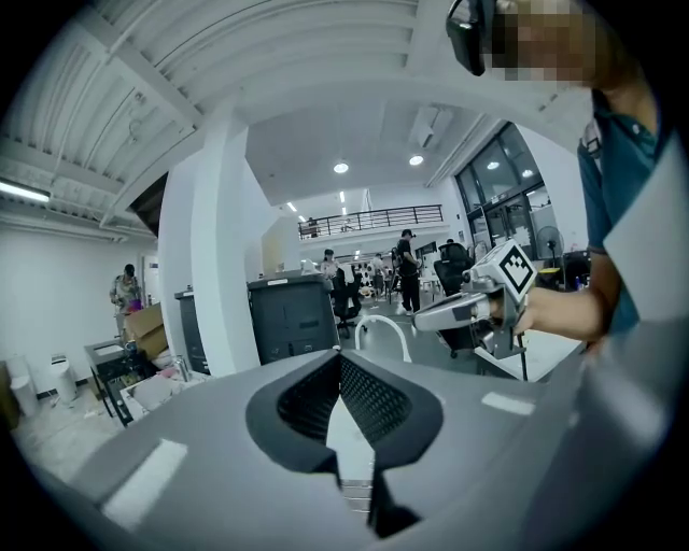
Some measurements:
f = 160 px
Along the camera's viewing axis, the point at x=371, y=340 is 2.38m out.
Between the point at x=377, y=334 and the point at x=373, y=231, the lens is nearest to the point at x=377, y=334.
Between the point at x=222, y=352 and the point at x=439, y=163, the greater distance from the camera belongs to the point at x=439, y=163.
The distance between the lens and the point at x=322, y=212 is 6.53m.
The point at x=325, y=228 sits 6.58m from the camera.
